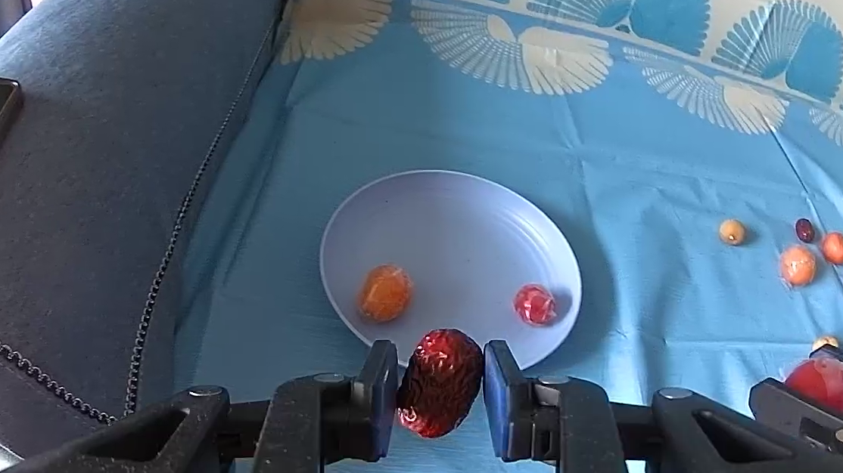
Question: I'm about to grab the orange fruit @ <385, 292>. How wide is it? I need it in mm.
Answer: 35 millimeters

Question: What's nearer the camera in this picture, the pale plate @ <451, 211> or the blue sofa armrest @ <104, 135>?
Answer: the blue sofa armrest

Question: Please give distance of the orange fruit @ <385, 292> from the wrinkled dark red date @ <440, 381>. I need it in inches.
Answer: 9.7 inches

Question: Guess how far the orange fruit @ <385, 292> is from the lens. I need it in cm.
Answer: 38.1 centimeters

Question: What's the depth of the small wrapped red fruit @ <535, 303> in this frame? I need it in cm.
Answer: 40.0 centimeters

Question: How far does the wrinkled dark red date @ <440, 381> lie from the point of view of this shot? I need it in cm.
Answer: 13.8 centimeters

